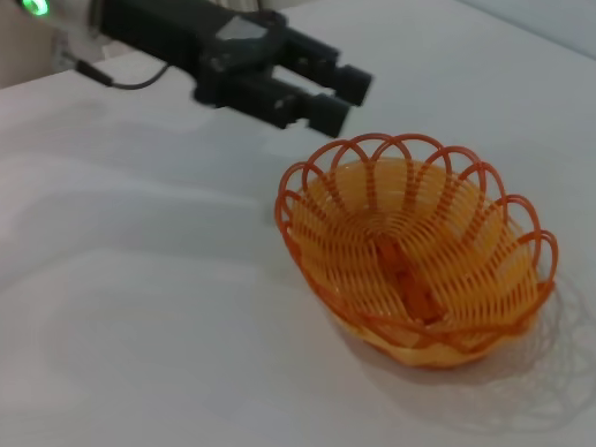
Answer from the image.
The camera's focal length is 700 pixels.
The camera depth at the point at [158, 81] is 66.7 cm.
Going straight from the point at [270, 236] to the point at [50, 372] covers 14.9 cm.
Of the point at [270, 236] and the point at [382, 407], the camera is closer to the point at [382, 407].
Comparing the point at [595, 444] with the point at [50, 372], the object at greater depth is the point at [50, 372].
Out of the point at [197, 404] and the point at [575, 191], closest to the camera is the point at [197, 404].
Measured point to point, the point at [197, 404] and the point at [575, 191] are 25.8 cm apart.
